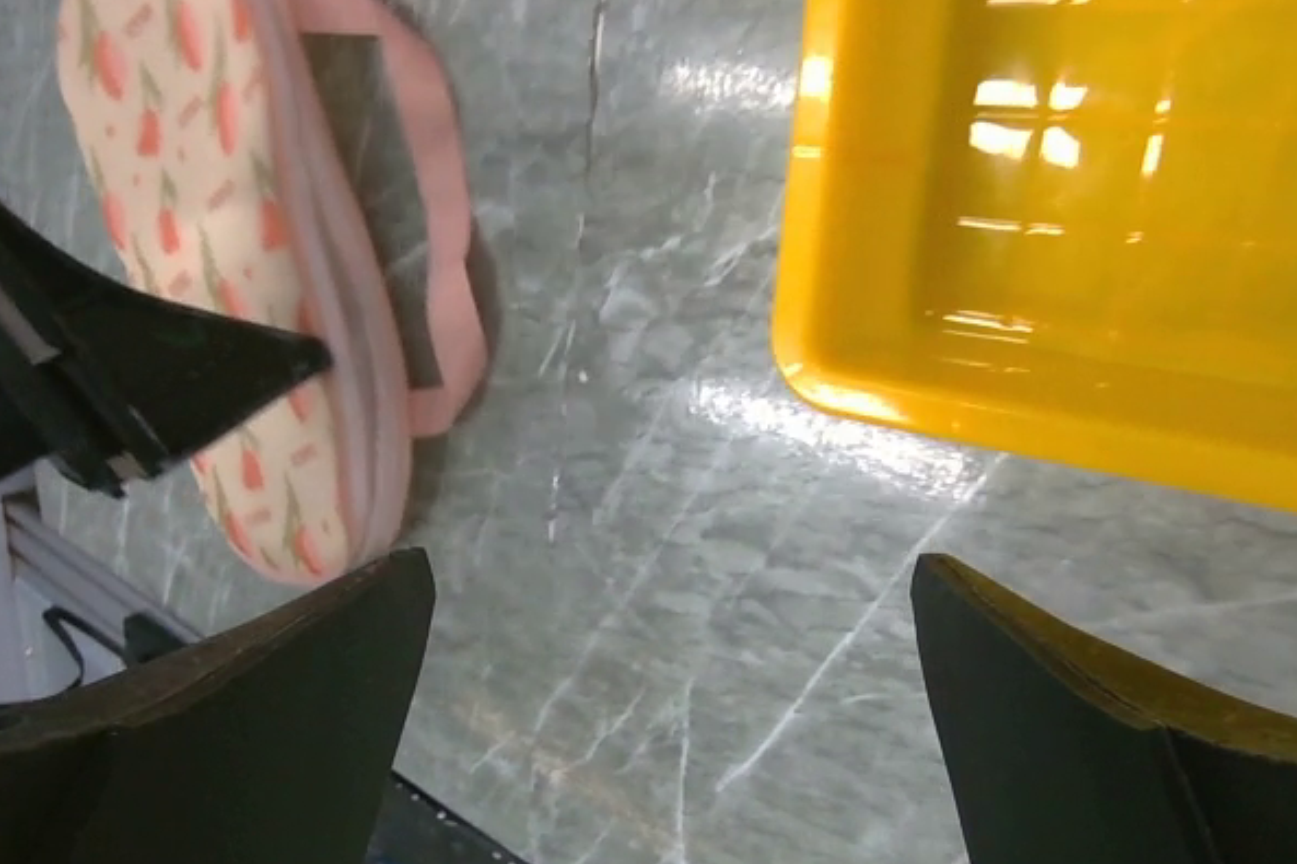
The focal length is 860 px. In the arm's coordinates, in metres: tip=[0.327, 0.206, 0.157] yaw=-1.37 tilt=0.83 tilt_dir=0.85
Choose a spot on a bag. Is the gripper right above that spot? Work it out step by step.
Bag: pixel (230, 211)
Where the gripper would land: (938, 428)
Error right in the image ~ -0.281 m
Error up in the image ~ 0.070 m
Image right, in the arm's axes = (cos(yaw), sin(yaw)) = (cos(-1.37), sin(-1.37)) = (0.199, -0.980)
Image up, in the arm's axes = (-sin(yaw), cos(yaw)) = (0.980, 0.199)
Move = error right * image right + error up * image up = -0.281 * (0.199, -0.980) + 0.070 * (0.980, 0.199) = (0.013, 0.289) m
Target = tip + move = (0.327, 0.206) + (0.013, 0.289) = (0.340, 0.495) m
Distance to move = sqrt(0.013**2 + 0.289**2) = 0.289 m
Lined up (within 0.02 m)? 0.289 >= 0.02, so no
